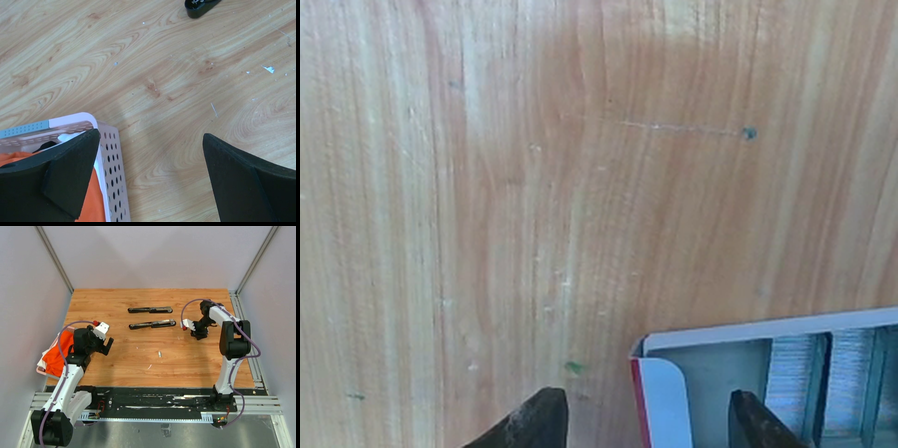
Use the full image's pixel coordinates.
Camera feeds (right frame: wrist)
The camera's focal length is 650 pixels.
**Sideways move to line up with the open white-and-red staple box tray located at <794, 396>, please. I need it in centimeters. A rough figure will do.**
right 3 centimeters

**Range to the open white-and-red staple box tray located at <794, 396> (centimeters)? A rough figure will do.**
15 centimeters

